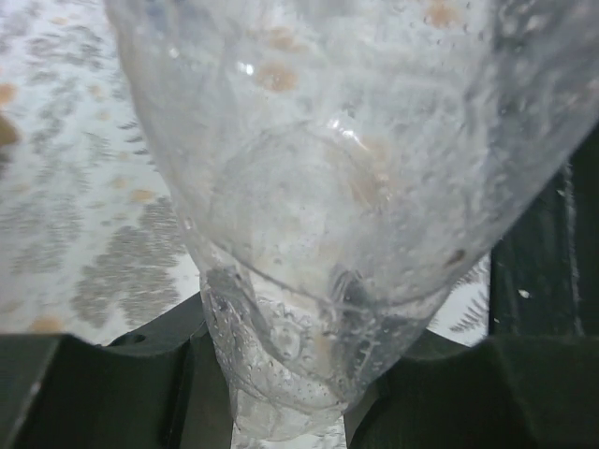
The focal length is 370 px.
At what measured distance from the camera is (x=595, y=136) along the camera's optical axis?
36.4 centimetres

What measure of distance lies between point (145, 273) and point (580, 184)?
40.9cm

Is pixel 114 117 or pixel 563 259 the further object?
pixel 114 117

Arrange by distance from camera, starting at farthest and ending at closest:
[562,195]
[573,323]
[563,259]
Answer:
[562,195] → [563,259] → [573,323]

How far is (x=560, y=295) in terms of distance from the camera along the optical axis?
11.99 inches

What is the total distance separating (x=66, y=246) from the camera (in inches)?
12.82

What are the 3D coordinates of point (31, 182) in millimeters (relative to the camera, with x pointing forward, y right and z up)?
(353, -254, 44)

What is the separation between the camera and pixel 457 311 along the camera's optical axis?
11.74 inches

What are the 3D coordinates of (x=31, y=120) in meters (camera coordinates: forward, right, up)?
(0.384, -0.276, 0.114)

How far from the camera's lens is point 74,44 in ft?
1.404

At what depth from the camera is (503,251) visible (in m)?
0.322

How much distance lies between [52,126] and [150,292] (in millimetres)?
219

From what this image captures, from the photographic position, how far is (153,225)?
0.332 metres

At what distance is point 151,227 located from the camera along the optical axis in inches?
13.07

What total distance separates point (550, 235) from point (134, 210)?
1.246ft

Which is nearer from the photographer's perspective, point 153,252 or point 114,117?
point 153,252

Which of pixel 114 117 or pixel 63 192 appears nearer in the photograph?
pixel 63 192

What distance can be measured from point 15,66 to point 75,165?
16.7cm

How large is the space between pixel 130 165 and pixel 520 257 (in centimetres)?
37.2

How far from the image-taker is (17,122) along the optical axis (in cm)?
38.3

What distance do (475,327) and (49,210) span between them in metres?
0.391

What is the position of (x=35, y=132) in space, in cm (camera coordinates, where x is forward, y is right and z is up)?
(37.7, -26.7, 9.9)

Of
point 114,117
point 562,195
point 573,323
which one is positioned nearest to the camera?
point 573,323
